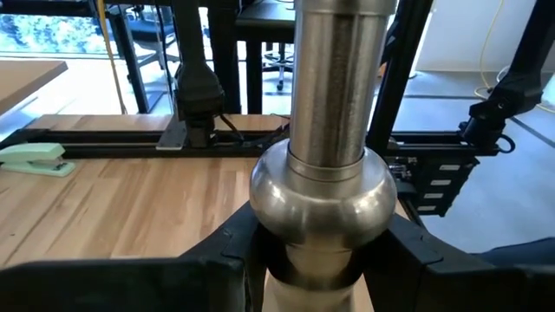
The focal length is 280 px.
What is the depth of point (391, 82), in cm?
53.4
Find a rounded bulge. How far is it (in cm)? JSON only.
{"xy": [326, 217], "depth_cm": 6.7}
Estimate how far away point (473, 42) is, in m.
2.784
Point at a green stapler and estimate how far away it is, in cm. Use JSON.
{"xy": [33, 159], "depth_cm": 50.7}
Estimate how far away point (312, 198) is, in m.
0.068
